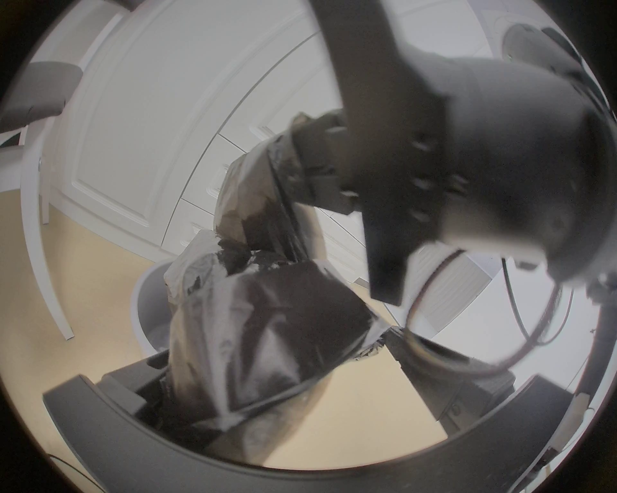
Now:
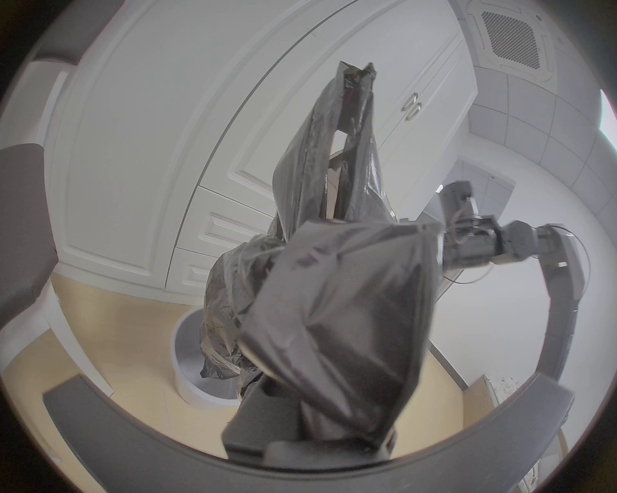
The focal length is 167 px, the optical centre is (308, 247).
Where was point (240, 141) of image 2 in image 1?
[267, 97]
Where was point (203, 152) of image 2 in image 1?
[230, 102]
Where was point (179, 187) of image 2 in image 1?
[198, 132]
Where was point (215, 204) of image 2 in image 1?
[231, 157]
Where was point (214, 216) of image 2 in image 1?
[227, 170]
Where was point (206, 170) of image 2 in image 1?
[229, 120]
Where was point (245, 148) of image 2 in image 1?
[271, 106]
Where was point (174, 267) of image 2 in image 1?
[175, 222]
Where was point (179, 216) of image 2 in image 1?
[192, 164]
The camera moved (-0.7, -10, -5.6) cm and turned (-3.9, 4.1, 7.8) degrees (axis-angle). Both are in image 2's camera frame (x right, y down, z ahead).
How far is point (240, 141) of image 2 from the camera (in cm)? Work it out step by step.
Match in image 1: (267, 97)
Lens distortion: too large to triangulate
Depth by eye ~ 31.0 cm
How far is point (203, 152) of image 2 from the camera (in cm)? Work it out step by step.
Match in image 1: (230, 102)
Lens distortion: too large to triangulate
Depth by eye ~ 28.7 cm
